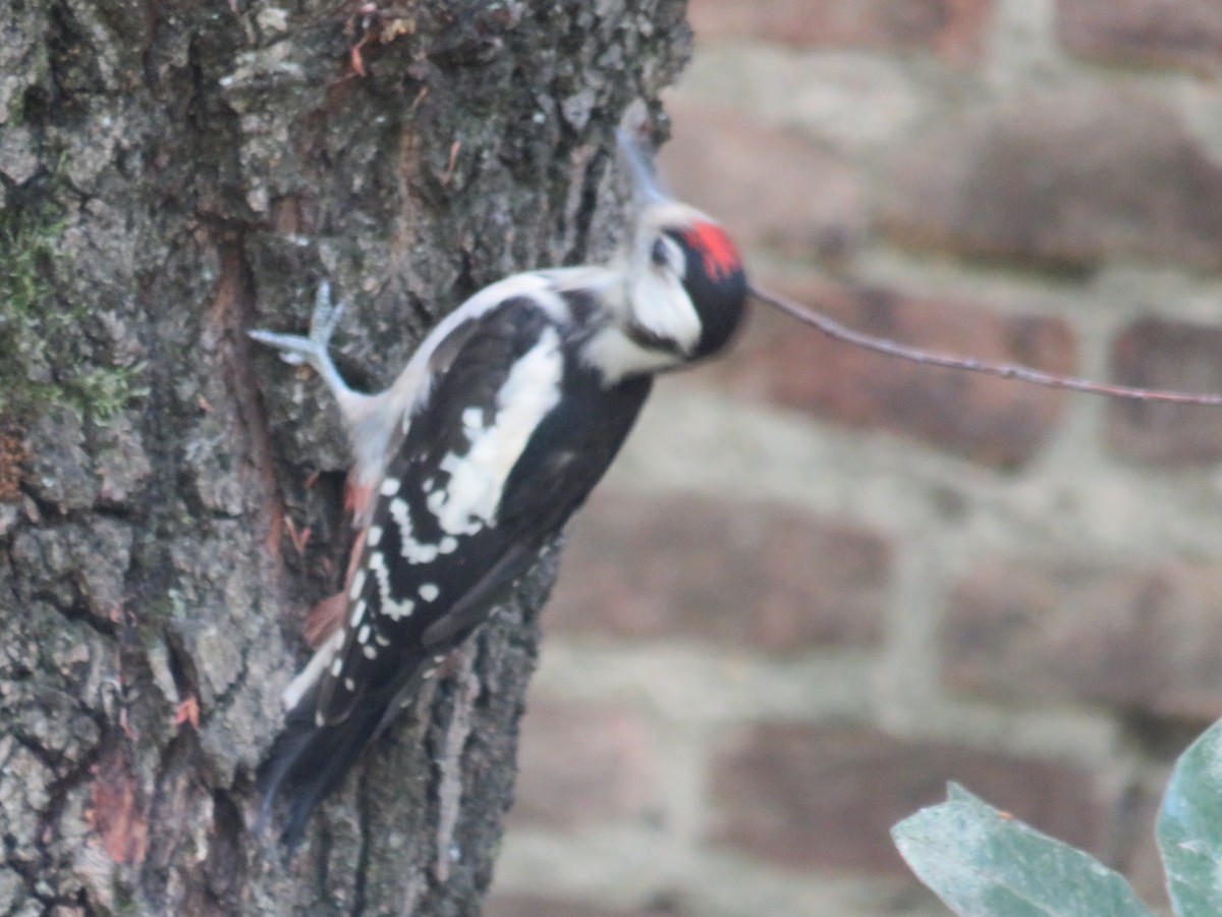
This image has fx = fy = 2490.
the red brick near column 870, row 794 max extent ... 0.210 m.
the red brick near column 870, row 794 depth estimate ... 1.375 m.
